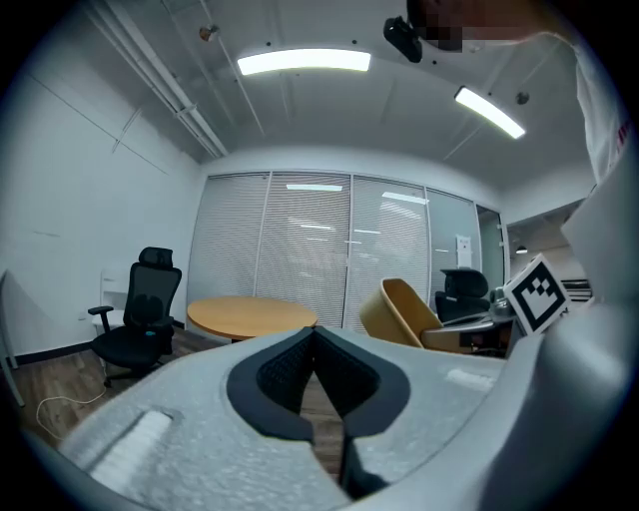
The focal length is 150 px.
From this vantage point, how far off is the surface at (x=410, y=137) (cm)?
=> 192.7 cm.
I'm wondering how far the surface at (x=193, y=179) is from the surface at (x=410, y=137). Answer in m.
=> roughly 3.605 m
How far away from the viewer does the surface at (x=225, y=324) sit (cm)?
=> 71.7 cm or so.
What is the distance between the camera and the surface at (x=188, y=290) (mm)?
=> It's roughly 1719 mm from the lens.
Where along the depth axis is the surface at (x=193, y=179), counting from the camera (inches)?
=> Roughly 71.2 in.
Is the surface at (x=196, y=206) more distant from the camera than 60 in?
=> Yes
